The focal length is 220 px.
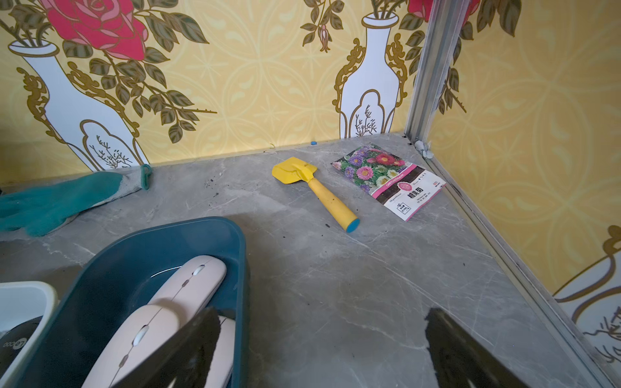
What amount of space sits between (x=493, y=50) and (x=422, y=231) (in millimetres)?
271

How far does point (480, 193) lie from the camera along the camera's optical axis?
0.38m

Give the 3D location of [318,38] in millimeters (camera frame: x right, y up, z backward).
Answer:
(6, 253, -378)

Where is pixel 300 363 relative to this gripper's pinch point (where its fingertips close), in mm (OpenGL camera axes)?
(-16, -104, -119)

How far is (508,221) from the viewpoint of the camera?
13.19 inches

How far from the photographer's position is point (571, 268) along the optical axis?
0.26 meters

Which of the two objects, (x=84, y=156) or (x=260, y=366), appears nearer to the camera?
(x=260, y=366)

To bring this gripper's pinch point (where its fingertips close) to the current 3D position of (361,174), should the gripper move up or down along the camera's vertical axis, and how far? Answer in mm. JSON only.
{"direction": "up", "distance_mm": 86}

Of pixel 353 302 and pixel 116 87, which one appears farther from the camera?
pixel 116 87

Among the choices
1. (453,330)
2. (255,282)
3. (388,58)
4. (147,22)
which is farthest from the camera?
(388,58)

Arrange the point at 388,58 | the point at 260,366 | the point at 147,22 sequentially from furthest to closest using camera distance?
1. the point at 388,58
2. the point at 147,22
3. the point at 260,366

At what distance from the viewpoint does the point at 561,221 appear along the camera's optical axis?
0.27 metres

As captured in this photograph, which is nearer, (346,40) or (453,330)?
(453,330)

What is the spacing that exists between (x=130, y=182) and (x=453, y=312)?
21.43 inches

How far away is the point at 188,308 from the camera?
8.98 inches

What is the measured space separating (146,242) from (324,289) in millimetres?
217

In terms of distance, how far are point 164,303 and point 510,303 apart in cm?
37.8

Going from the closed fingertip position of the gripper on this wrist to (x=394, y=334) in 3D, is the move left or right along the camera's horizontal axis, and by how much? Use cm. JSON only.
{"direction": "right", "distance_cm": 8.1}

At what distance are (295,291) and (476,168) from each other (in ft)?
1.19

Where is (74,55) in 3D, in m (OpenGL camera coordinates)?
(-0.387, 0.208, -0.349)

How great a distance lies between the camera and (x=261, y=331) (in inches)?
9.24

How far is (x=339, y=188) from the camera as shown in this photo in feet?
1.25

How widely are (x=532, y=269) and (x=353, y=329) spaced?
275 mm

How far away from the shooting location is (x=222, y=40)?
0.37 meters

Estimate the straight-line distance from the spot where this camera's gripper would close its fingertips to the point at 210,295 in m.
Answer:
0.20

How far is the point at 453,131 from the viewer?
16.67 inches

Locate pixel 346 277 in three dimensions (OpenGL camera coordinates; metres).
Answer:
(0.039, -0.096, -0.271)
